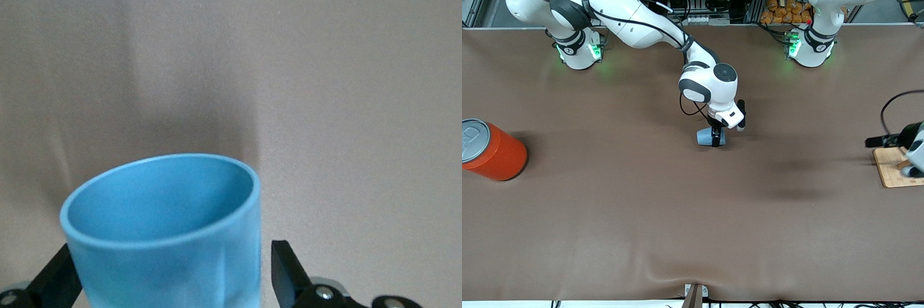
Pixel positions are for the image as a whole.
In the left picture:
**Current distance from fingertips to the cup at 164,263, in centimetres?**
6.4 cm from the fingertips.

